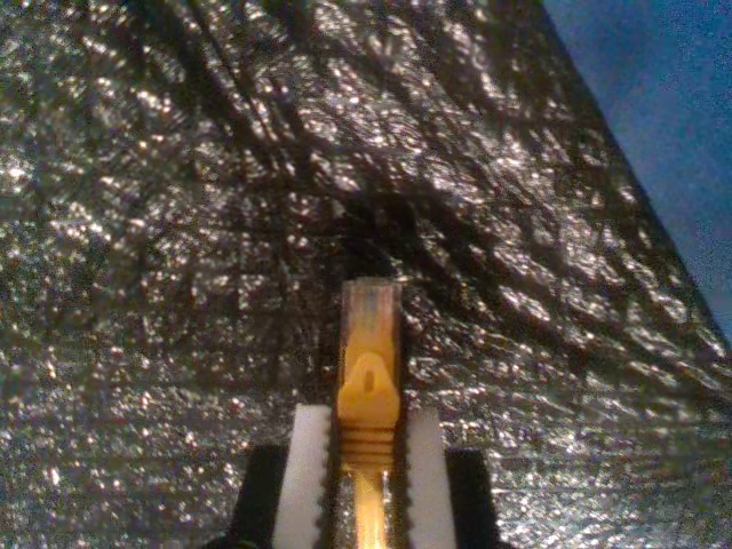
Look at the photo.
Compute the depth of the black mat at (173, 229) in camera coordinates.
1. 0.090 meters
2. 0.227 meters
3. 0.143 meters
3.
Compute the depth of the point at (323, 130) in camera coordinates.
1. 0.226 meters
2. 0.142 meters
2.
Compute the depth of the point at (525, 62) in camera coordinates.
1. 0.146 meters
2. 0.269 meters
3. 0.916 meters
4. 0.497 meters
1.
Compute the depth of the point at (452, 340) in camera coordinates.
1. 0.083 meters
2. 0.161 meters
2.
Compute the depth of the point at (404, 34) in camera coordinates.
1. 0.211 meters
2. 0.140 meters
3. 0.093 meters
2.
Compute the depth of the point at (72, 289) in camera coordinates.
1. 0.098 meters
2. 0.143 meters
2.
